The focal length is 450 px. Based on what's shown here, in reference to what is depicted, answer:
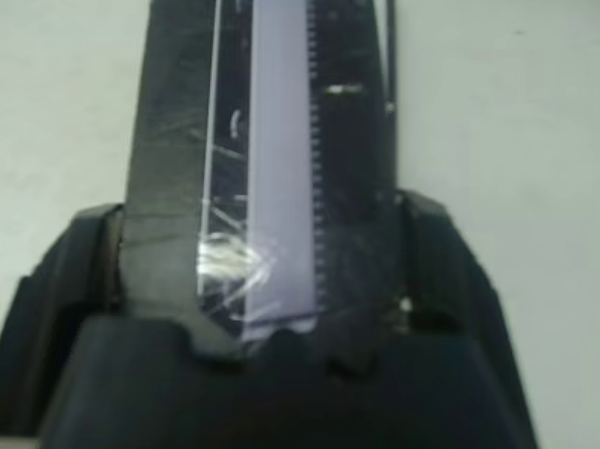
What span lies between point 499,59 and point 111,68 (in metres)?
0.157

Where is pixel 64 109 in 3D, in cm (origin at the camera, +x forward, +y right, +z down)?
(15.7, -8.6, -4.2)

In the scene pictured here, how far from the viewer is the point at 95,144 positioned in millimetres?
152

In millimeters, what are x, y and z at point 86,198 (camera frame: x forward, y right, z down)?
(142, -71, -9)

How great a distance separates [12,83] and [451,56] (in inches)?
6.80

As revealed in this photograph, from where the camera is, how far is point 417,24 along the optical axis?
201mm

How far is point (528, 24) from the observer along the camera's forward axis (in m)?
0.208

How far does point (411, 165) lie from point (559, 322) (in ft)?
0.225

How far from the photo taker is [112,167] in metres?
0.149

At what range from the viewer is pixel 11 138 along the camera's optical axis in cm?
14.8

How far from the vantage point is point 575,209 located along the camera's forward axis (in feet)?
0.547

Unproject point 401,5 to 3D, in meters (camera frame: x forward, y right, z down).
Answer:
(0.205, 0.043, -0.095)

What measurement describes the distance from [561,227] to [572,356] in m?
0.044

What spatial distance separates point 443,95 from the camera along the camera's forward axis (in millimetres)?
183

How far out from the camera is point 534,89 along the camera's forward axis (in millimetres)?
191

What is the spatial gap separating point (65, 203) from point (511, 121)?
0.165 metres

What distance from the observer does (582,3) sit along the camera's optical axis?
22.0cm
